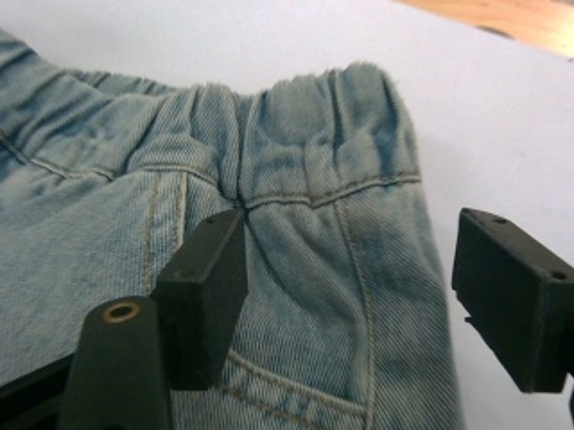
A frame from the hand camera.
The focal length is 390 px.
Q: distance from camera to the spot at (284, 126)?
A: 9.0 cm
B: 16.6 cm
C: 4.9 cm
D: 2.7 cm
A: B
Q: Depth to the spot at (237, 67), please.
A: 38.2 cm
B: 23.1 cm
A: B
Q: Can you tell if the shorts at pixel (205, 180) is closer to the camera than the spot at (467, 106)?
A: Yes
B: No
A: A
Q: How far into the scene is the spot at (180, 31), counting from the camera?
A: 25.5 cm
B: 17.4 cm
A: A
